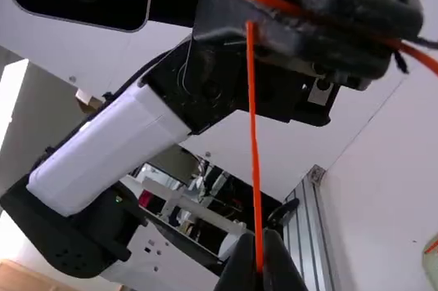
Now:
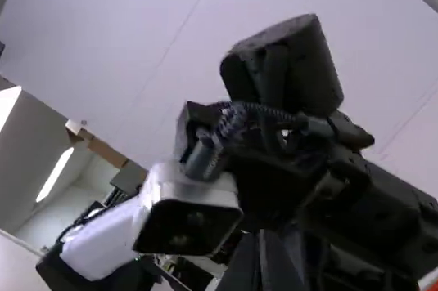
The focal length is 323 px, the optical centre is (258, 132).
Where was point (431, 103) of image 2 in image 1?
out of view
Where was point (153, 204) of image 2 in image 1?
moved
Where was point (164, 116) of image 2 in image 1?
hidden
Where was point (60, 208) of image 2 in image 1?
hidden
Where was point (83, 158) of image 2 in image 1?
hidden
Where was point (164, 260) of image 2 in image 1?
[181, 221]
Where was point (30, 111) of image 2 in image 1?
[40, 85]
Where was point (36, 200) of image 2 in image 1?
hidden
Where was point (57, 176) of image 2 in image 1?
hidden
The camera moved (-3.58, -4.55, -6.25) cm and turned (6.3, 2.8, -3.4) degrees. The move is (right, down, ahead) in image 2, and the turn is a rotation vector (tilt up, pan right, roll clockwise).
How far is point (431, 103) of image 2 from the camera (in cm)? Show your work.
In image 1: out of view, so can't triangulate
Estimated depth ≈ 78.5 cm
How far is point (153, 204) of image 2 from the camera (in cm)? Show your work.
In image 1: it moved, so can't triangulate
Estimated depth ≈ 12.9 cm
